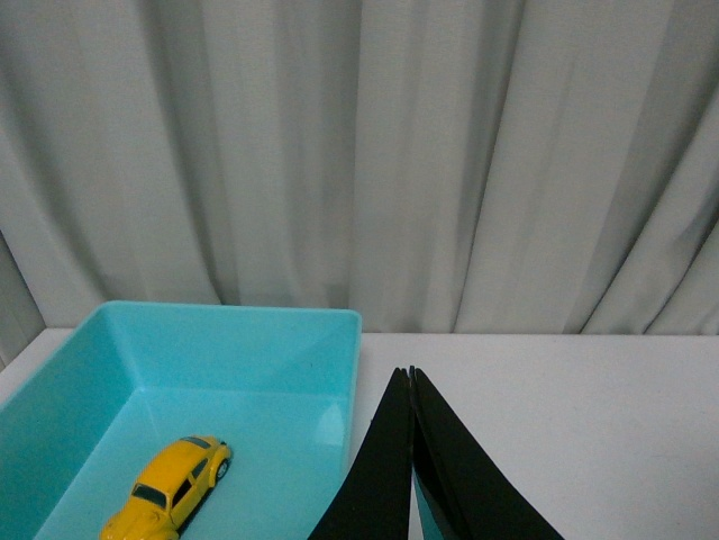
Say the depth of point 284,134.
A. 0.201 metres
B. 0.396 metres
B. 0.396 metres

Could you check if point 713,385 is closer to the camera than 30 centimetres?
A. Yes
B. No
B. No

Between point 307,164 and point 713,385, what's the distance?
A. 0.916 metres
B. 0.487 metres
B. 0.487 metres

